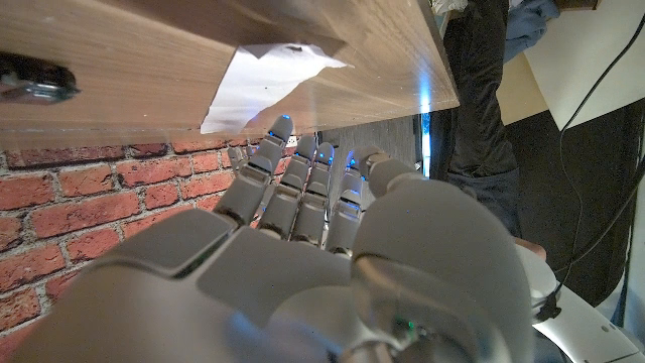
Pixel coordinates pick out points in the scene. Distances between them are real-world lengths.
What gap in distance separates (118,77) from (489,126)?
54.83 inches

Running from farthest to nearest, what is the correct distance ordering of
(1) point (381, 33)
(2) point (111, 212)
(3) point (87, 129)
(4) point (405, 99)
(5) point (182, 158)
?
(5) point (182, 158), (2) point (111, 212), (4) point (405, 99), (3) point (87, 129), (1) point (381, 33)

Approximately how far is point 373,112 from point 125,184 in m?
0.68

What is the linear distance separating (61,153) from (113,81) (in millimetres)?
530

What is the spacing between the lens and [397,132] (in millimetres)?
2189

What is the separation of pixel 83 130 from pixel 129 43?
1.086 ft

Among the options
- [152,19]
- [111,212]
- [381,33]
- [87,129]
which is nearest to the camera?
[152,19]

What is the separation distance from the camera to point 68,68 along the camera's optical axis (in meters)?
0.15

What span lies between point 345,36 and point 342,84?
0.405 feet

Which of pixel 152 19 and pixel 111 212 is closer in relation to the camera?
pixel 152 19

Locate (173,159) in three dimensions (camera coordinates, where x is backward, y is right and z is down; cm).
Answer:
(-68.5, -46.8, -8.4)

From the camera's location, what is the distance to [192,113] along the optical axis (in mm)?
326

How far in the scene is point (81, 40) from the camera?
0.12 metres

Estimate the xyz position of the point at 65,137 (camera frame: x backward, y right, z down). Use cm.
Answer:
(-37.6, -44.0, -8.1)

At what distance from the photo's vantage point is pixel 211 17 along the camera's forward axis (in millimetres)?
113

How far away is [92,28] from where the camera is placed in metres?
0.11

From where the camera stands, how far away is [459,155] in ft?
4.10

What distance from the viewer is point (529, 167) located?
5.040ft

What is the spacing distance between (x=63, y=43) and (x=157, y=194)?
637 millimetres

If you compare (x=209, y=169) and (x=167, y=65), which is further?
(x=209, y=169)

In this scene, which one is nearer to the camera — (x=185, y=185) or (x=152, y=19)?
(x=152, y=19)

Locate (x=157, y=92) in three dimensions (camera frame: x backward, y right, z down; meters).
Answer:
(-0.214, -0.162, -0.086)

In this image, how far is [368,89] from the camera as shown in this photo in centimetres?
32.0
